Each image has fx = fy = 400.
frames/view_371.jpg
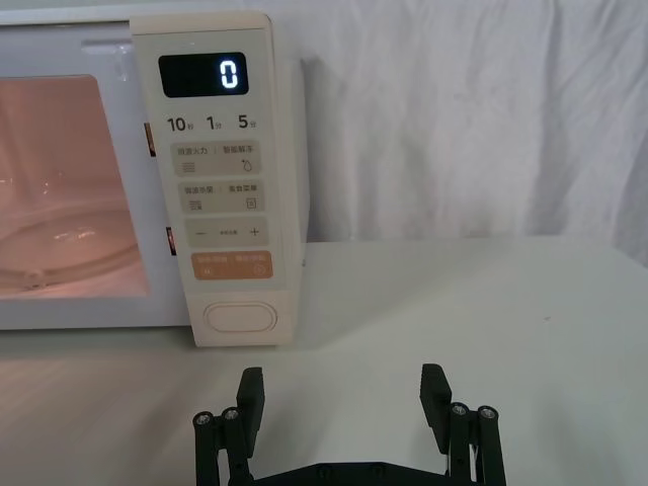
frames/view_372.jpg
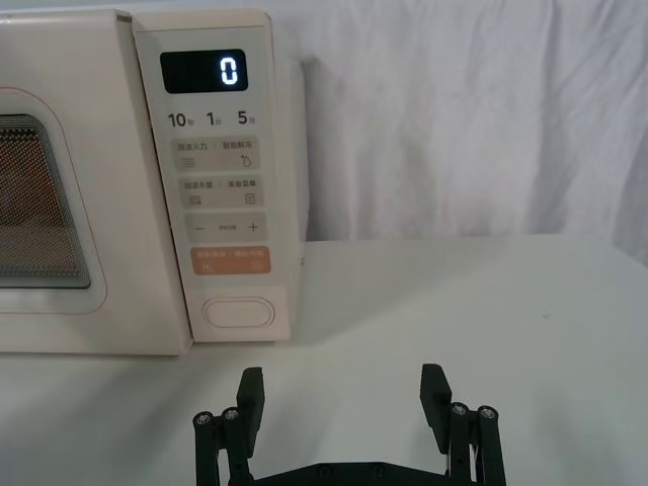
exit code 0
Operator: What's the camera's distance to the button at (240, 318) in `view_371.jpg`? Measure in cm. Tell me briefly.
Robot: Roughly 31.0 centimeters from the viewpoint.
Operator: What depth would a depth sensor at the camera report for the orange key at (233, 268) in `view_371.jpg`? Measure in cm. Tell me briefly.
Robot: 29.2 centimeters.
